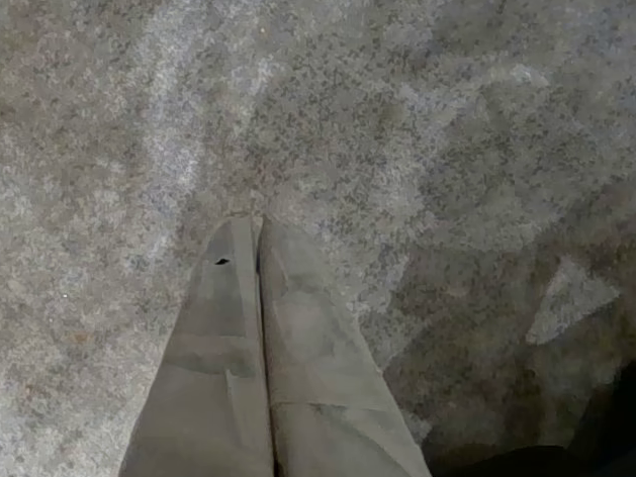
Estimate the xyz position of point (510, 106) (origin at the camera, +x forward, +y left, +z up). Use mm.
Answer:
(487, -128, 90)

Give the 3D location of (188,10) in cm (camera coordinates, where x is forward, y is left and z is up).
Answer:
(44.0, 8.8, 15.4)

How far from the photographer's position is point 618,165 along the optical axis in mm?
509

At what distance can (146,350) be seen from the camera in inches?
19.48

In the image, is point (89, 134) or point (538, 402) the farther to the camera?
point (538, 402)

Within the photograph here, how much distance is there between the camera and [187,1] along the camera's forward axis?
43.9 centimetres

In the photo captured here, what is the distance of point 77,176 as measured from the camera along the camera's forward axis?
0.455 m

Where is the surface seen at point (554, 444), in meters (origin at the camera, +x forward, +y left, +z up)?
(0.560, -0.185, -0.166)

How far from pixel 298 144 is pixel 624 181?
232 mm

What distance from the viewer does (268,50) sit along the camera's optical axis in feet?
1.491

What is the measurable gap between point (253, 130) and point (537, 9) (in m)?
0.203

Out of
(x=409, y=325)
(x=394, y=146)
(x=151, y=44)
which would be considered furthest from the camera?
(x=409, y=325)

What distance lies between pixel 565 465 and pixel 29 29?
49.5 centimetres

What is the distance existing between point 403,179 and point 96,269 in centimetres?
23.5

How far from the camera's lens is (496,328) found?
1.734 feet

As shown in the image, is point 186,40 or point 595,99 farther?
point 595,99

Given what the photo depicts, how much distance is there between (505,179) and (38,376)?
0.382m

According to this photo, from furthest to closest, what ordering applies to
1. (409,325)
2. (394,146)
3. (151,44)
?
(409,325)
(394,146)
(151,44)

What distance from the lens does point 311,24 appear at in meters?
0.455

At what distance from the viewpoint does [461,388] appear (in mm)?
538

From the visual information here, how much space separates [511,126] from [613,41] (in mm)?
83

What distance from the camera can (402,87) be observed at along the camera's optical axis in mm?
474

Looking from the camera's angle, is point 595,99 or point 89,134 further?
point 595,99
